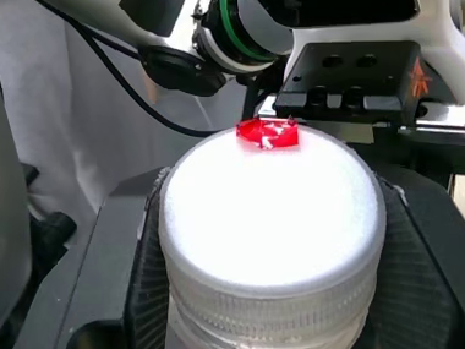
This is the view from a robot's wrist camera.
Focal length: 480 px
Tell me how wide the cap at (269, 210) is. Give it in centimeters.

The cap at (269, 210) has a width of 3.4 centimeters.

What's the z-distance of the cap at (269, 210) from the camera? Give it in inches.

The camera sees the cap at (269, 210) at a depth of 3.0 inches.

